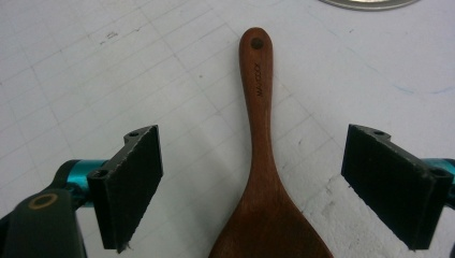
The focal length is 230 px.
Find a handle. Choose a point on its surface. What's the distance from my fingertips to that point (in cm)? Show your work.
Where the fingertips would meet: at (245, 142), depth ≈ 11.2 cm
Handle: at (254, 49), depth ≈ 15.8 cm
Forward = object depth − fingertip depth = 15.8 − 11.2 = 4.6 cm
Right of the fingertips ≈ 1.0 cm
Down from the fingertips ≈ -6.0 cm
Total distance = √(forward² + right² + down²) = √(4.6² + 1.0² + (-6.0)²) = 7.6 cm
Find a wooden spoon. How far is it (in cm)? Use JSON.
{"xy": [267, 230], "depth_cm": 12.8}
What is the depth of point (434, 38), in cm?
17.0
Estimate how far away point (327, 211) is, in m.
0.134
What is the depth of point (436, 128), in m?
0.148
